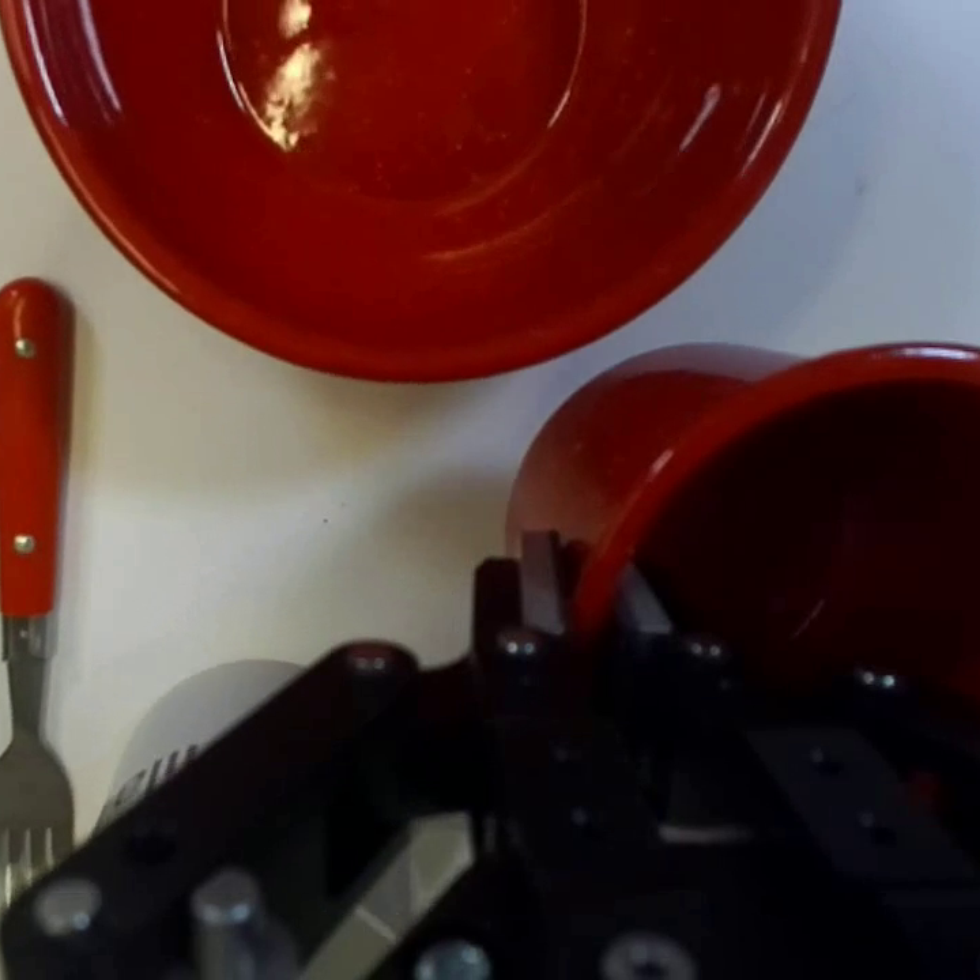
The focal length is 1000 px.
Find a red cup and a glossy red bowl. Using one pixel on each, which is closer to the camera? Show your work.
Red cup: pixel (892, 508), depth ~ 19.6 cm
Glossy red bowl: pixel (419, 181), depth ~ 24.7 cm
Comparison: 19.6 < 24.7
Closer to the camera: red cup
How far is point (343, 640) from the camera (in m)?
0.284
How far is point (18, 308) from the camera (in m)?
0.247
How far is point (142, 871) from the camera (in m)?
0.090
